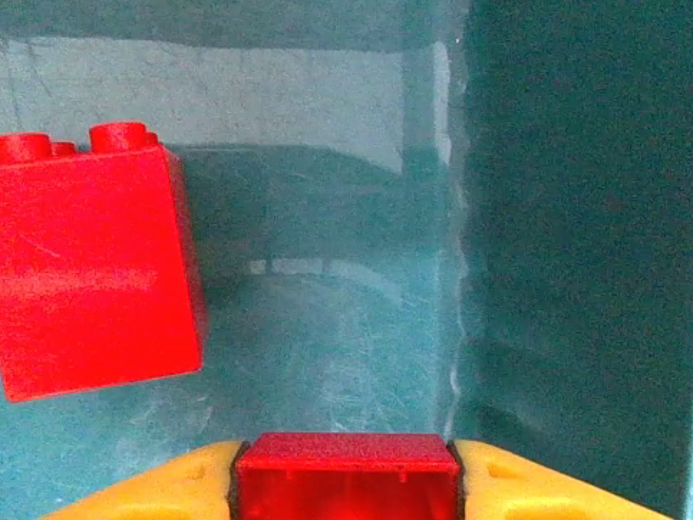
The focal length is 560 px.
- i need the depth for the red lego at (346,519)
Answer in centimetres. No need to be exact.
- Approximately 7 cm
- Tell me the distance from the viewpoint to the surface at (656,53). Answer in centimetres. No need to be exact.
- Approximately 9 cm
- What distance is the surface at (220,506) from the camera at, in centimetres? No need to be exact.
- Approximately 7 cm
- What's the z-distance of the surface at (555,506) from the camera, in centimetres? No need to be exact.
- Approximately 7 cm
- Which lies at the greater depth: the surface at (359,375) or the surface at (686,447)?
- The surface at (359,375)
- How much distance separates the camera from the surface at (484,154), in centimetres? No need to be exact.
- Approximately 13 cm
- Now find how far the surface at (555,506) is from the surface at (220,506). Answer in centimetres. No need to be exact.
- Approximately 4 cm
